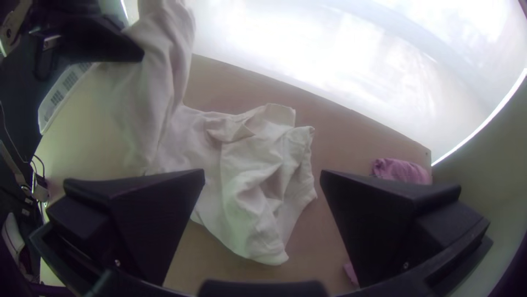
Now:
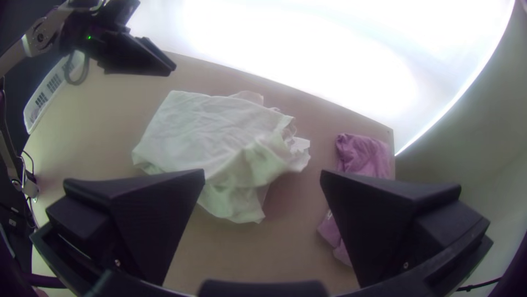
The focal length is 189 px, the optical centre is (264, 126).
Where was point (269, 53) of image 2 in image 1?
[300, 55]
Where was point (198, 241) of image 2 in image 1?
[214, 273]
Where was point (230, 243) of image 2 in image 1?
[248, 278]
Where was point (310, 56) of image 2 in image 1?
[346, 61]
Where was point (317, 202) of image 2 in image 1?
hidden
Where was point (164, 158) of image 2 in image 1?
hidden
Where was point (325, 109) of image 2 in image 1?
[364, 127]
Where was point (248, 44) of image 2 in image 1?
[277, 45]
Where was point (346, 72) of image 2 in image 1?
[384, 81]
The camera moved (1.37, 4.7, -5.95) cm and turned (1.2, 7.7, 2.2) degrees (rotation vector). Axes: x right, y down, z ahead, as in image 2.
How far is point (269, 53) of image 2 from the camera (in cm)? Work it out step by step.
Match in image 1: (300, 55)
Lens distortion: small
With the camera's turn undone = (300, 55) rotated by (-1.2, -7.7, -2.2) degrees = (271, 60)
Disparity in y = 60 - 53 = 7 px, too small to triangulate
Depth ~ 68.1 cm
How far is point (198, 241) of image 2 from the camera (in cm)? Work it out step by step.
Match in image 1: (214, 273)
Lens distortion: too large to triangulate
Depth ~ 27.4 cm
